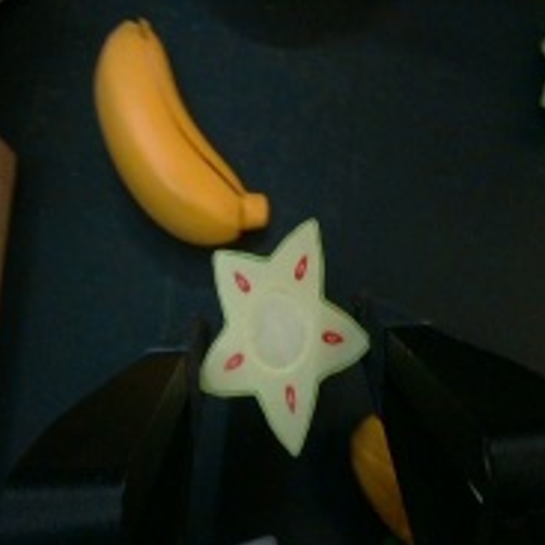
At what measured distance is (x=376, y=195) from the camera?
21.0 cm

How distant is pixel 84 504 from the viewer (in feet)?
0.231

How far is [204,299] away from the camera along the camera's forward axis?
0.199 m

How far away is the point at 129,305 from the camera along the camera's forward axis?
0.197 m

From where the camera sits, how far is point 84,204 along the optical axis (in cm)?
20.3

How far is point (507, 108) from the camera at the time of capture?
0.219 meters

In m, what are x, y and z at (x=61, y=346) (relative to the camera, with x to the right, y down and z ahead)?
(-0.087, 0.023, 0.193)

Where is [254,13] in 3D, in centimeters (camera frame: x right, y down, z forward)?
(-0.9, -9.4, 22.1)

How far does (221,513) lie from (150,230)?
0.093 meters

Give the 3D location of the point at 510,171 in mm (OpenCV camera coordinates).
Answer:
(111, -35, 215)

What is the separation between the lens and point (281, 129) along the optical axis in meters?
0.212

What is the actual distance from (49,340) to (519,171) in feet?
0.709

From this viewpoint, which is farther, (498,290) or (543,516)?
(498,290)

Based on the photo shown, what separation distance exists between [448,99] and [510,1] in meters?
0.055

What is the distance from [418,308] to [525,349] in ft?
0.159

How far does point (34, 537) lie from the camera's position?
0.229ft

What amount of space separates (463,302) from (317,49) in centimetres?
11.0

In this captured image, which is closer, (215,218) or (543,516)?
(543,516)

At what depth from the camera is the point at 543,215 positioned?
0.696ft

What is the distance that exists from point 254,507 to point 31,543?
128mm
